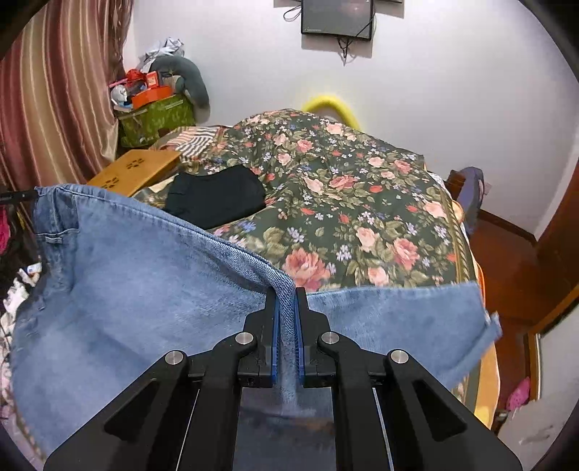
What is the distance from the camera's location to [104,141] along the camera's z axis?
110.2cm

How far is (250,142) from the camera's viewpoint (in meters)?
0.588

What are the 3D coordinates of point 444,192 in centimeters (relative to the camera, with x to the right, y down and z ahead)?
(38.1, -11.5, 41.9)

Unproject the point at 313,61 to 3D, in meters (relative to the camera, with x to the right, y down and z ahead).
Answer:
(0.177, -1.056, 0.995)

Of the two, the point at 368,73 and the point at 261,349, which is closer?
the point at 261,349

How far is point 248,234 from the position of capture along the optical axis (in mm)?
279

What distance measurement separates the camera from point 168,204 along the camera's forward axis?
1.380 feet

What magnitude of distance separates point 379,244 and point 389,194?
14.0 cm

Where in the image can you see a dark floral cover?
(362, 202)

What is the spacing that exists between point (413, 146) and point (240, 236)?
137.3 centimetres

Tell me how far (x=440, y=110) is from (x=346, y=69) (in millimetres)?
613

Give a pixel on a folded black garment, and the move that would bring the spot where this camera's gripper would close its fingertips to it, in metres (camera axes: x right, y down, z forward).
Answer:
(216, 195), offset (-0.140, -0.131, 0.318)

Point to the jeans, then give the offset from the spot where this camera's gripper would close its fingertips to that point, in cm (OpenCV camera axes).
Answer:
(144, 283), offset (-10.2, -0.6, 0.9)

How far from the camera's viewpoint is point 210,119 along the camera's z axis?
4.823ft

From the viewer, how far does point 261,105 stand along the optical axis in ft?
4.251

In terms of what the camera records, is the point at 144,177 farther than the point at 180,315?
Yes

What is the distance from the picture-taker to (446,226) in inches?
12.93

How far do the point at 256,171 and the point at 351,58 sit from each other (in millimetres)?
1043

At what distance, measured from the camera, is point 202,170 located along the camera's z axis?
0.545 meters

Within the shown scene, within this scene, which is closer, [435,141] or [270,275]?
[270,275]
